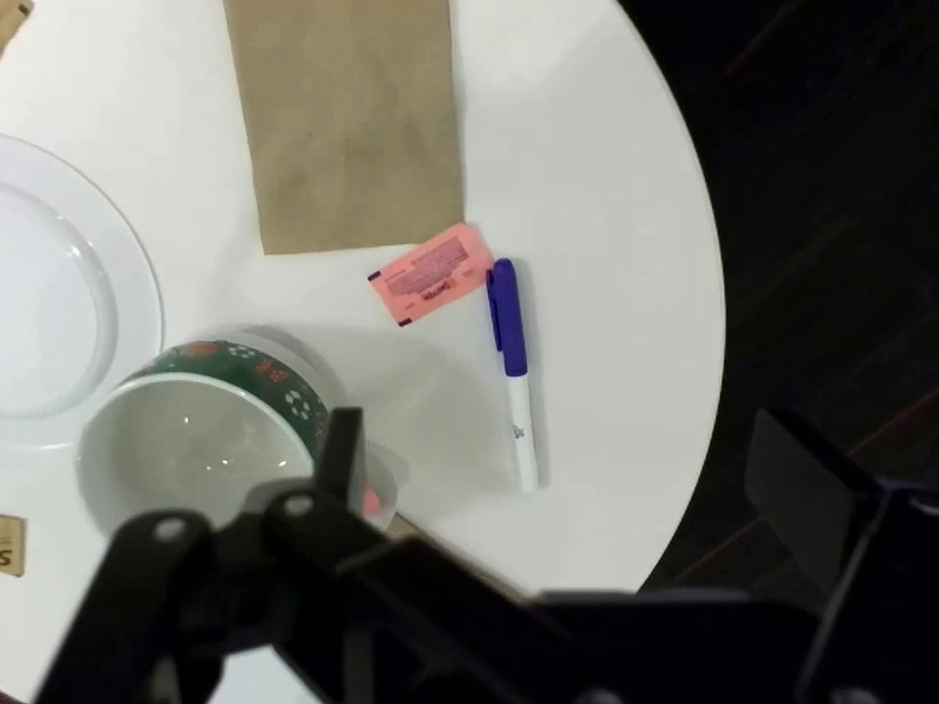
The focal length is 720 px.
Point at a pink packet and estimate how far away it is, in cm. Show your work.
Pixel: (442, 267)
Opposite edges: (384, 302), (484, 246)
Span in pixels = sqrt((484 - 384)^2 + (302 - 246)^2) = 115 px
Physical span ≈ 6.1 cm
Depth = focal length * physical span / span in pixels = 720 * 6.1 / 115 = 38.2 cm
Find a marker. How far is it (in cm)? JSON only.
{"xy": [504, 285], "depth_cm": 37.1}
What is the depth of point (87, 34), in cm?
35.3
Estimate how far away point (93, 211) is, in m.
0.384
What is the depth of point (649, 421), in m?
0.404
